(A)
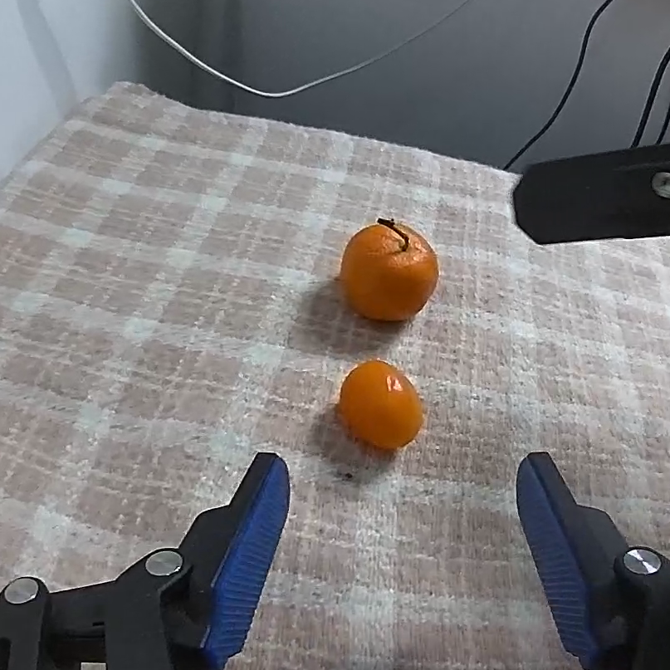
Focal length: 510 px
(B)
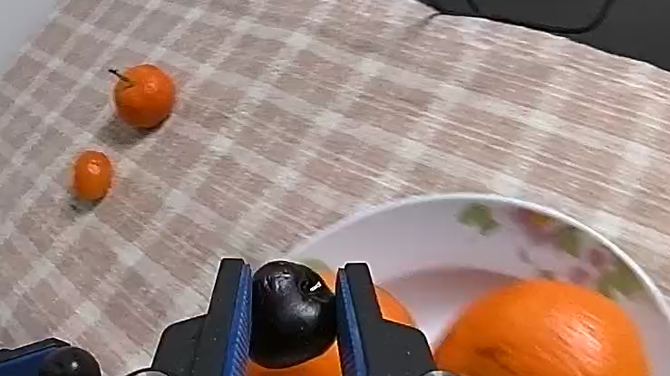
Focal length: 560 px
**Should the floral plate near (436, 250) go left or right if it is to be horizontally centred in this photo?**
left

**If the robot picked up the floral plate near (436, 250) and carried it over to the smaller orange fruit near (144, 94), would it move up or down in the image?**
up

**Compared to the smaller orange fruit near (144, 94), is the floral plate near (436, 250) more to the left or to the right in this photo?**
right

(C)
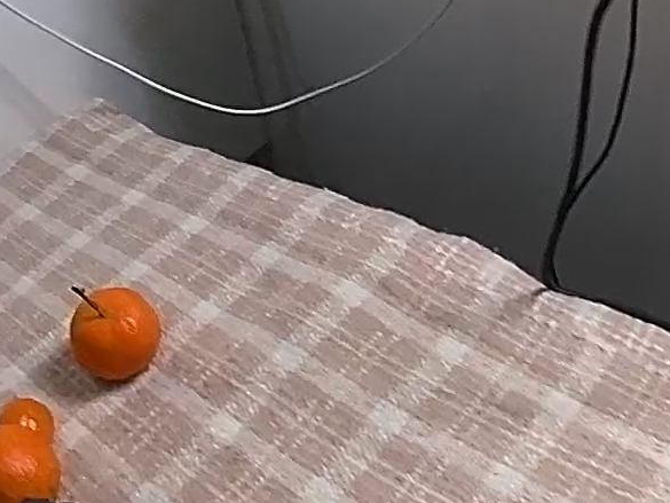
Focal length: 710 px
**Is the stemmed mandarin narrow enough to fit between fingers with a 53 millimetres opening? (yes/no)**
yes

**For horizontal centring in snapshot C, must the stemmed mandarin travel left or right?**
right

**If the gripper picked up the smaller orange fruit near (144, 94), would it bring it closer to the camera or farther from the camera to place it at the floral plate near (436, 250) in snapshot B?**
closer

